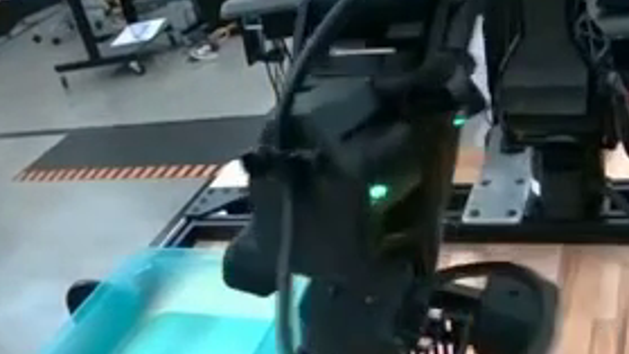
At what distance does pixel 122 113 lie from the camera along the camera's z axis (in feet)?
12.76

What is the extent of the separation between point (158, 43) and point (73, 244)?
2210mm

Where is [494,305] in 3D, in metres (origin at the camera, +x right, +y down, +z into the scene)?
(0.093, 0.068, 0.395)

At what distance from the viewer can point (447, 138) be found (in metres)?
0.36

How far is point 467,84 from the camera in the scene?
0.34m

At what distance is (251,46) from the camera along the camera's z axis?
1.14 metres

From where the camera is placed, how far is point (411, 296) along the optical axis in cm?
35.8

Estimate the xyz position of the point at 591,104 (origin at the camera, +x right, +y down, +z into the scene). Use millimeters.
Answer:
(198, -50, 575)

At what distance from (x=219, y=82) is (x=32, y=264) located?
5.386ft

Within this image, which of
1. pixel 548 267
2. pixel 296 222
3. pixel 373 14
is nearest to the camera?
pixel 296 222

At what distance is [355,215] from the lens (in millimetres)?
308

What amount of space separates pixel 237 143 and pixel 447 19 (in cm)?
292.1

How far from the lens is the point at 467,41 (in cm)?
34.4

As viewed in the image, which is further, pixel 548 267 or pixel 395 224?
pixel 548 267

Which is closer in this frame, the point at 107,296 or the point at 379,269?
the point at 379,269

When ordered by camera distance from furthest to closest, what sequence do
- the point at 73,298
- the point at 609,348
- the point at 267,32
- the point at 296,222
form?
the point at 267,32
the point at 73,298
the point at 609,348
the point at 296,222

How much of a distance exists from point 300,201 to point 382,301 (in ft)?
0.21

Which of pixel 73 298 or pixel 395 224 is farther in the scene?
pixel 73 298

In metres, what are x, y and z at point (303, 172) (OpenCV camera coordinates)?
(-0.006, -0.001, 0.310)

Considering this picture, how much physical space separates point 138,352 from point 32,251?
2351 mm

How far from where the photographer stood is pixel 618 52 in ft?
2.92

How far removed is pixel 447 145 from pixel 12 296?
96.93 inches

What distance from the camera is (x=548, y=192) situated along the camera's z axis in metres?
0.65
